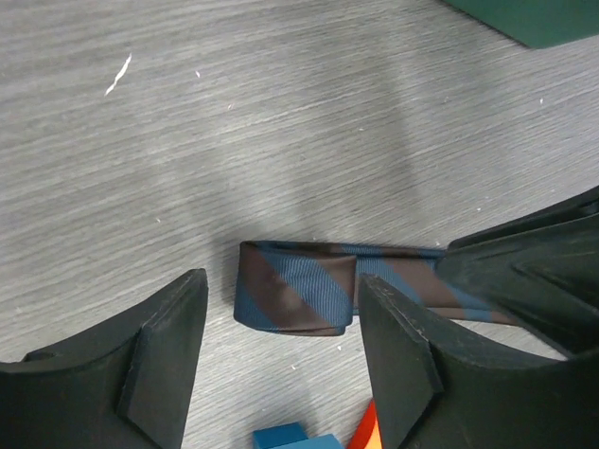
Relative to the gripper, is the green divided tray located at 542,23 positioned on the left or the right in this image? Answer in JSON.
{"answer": "right"}
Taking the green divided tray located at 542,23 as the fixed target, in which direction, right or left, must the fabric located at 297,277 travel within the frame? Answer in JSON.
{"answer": "right"}
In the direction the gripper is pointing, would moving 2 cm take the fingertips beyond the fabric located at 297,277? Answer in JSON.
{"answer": false}
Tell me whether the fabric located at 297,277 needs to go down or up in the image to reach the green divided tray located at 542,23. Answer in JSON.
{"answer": "up"}
